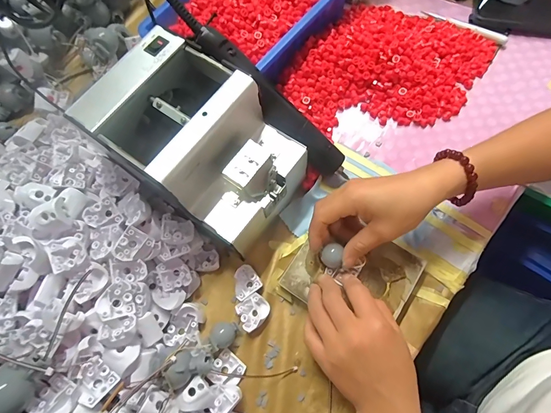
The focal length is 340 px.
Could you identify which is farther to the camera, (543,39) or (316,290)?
(543,39)

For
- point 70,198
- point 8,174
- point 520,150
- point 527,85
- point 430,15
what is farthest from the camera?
point 430,15

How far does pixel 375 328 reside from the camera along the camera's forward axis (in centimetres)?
27.3

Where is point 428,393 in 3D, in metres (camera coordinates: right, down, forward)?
(0.194, 0.239, 0.430)

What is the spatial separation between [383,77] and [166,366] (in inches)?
16.18

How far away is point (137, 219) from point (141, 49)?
6.37 inches

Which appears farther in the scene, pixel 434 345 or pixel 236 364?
pixel 434 345

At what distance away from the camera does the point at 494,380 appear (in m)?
0.39

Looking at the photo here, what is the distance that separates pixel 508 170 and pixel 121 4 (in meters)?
0.60

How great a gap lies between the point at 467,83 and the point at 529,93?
78mm

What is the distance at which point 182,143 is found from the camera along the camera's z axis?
0.28m

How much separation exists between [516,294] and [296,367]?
307 mm

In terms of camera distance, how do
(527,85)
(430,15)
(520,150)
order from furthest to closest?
(430,15) > (527,85) > (520,150)

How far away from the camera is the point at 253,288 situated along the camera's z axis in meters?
0.36

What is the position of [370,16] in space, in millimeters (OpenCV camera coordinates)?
(139, -277, 492)

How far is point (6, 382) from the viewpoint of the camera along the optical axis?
27.0 centimetres

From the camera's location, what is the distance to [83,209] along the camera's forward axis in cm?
34.3

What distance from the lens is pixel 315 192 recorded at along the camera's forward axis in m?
0.40

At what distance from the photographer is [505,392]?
1.188ft

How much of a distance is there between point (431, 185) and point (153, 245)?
0.875 feet

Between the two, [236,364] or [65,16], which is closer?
[236,364]

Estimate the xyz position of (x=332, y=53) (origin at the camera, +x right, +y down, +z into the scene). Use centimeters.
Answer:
(7.5, -20.1, 44.3)

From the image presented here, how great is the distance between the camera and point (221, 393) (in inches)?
12.74
